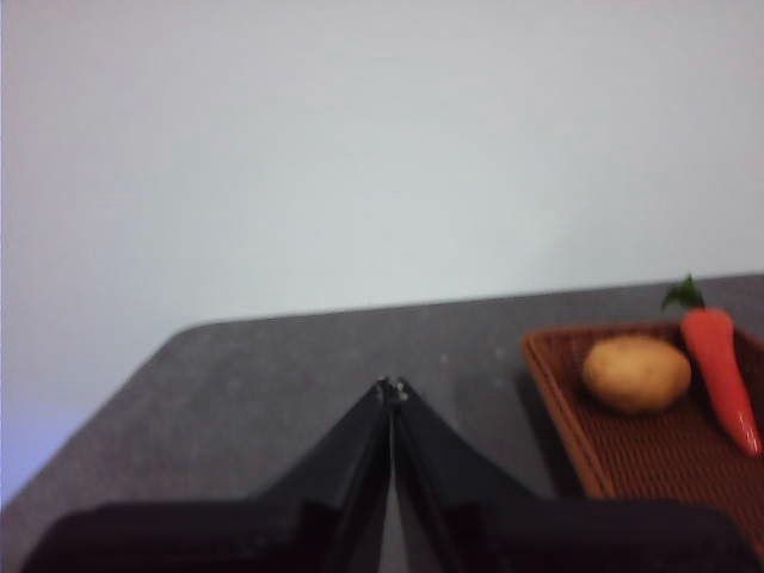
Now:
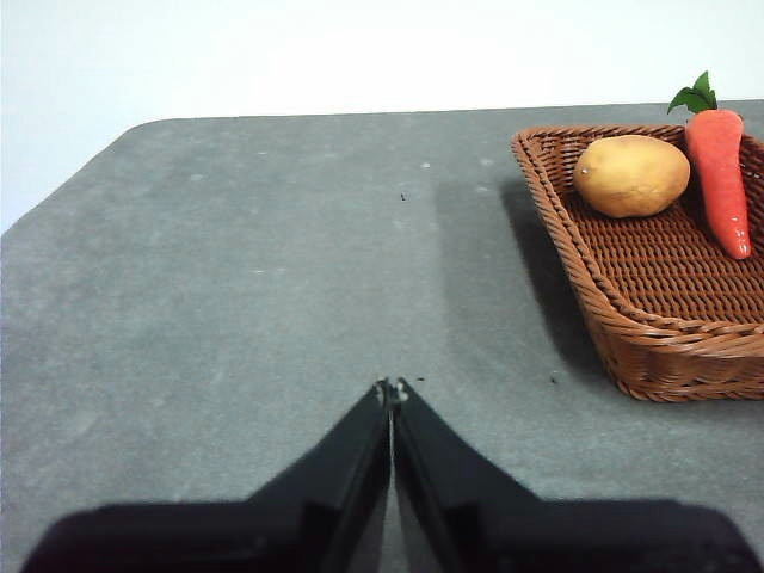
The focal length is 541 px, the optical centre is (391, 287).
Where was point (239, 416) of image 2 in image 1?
out of view
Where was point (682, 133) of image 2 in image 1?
[678, 331]
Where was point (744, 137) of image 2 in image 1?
[737, 334]
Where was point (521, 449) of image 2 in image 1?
out of view
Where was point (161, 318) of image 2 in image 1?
hidden
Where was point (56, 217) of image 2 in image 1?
[104, 432]
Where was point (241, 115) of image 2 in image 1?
[274, 315]
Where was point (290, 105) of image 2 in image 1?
[318, 305]
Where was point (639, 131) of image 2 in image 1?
[638, 331]
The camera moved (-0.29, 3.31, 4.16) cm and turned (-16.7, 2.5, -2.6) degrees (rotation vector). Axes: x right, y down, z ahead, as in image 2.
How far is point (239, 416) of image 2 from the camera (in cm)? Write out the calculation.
Same point in image 1: out of view, so can't triangulate
Depth: about 27.6 cm
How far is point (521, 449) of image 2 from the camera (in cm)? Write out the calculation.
Same point in image 1: out of view, so can't triangulate
Depth: about 25.7 cm
